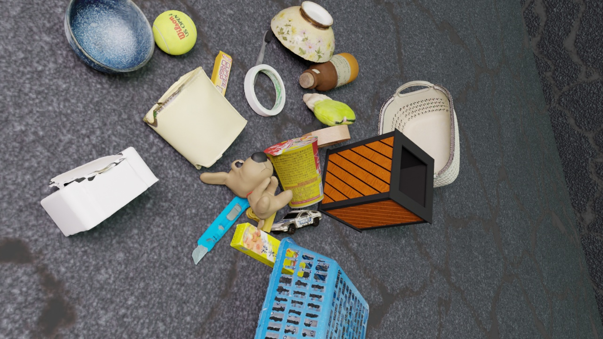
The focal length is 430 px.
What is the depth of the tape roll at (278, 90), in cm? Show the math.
Opposite edges: (265, 64), (265, 116)
Physical size ≈ 9.7 cm
Size in the image = 116 - 64 = 52 px
Depth = focal length × physical size / size in the image = 430 × 9.7 / 52 = 80.2 cm
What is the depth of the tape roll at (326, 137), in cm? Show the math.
Opposite edges: (302, 136), (347, 124)
Physical size ≈ 9.0 cm
Size in the image = √((347 - 302)² + (136 - 124)²) = 47 px
Depth = focal length × physical size / size in the image = 430 × 9.0 / 47 = 82.3 cm
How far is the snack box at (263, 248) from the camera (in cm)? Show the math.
Opposite edges: (234, 232), (295, 264)
Physical size ≈ 11.7 cm
Size in the image = √((295 - 234)² + (264 - 232)²) = 69 px
Depth = focal length × physical size / size in the image = 430 × 11.7 / 69 = 72.9 cm
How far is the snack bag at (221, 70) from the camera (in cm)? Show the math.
Opposite edges: (225, 53), (217, 89)
Physical size ≈ 6.3 cm
Size in the image = √((225 - 217)² + (89 - 53)²) = 37 px
Depth = focal length × physical size / size in the image = 430 × 6.3 / 37 = 73.2 cm
